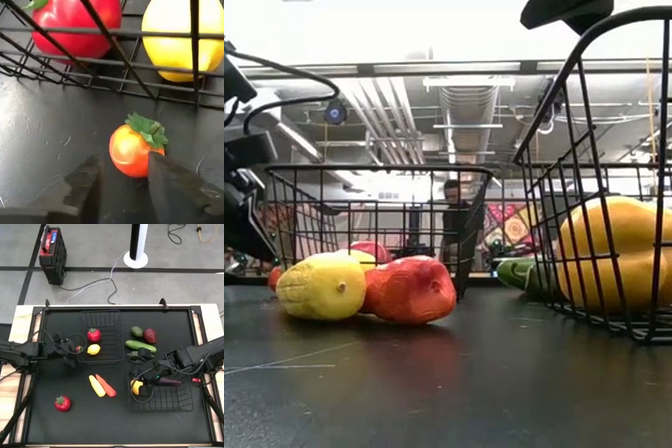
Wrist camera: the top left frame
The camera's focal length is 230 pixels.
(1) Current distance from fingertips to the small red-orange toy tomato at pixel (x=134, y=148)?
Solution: 1.4 centimeters
